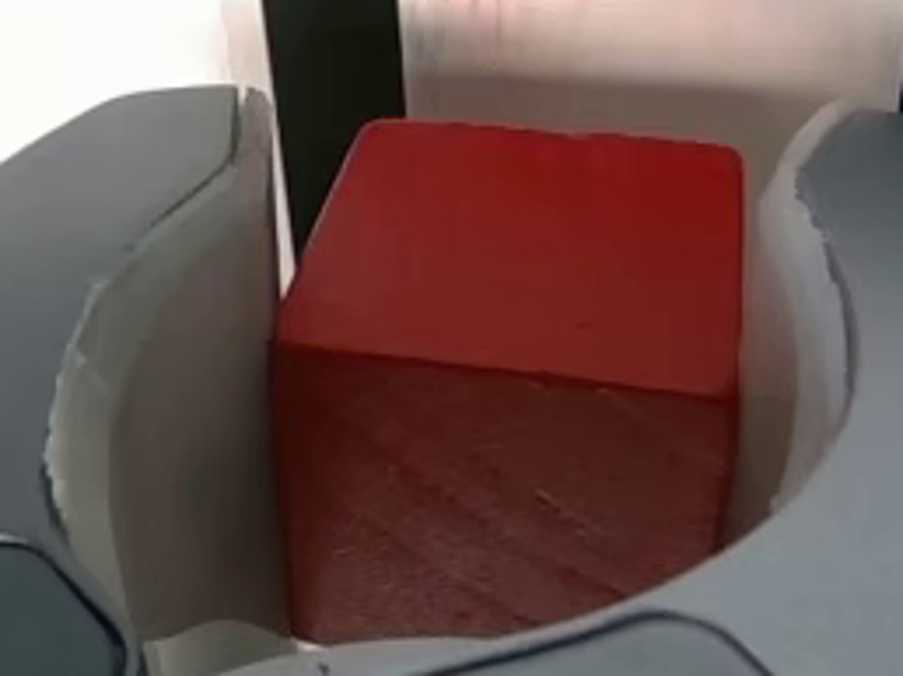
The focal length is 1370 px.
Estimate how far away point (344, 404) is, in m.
0.119
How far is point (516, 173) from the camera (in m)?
0.136
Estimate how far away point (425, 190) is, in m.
0.135
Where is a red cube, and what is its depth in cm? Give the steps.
Pixel: (512, 306)
Endpoints: (274, 381), (736, 381)
Apparent size = 736 - 274 = 462 px
Actual size ≈ 3.8 cm
Distance = focal length · actual size / apparent size = 1370 · 3.8 / 462 = 11.3 cm
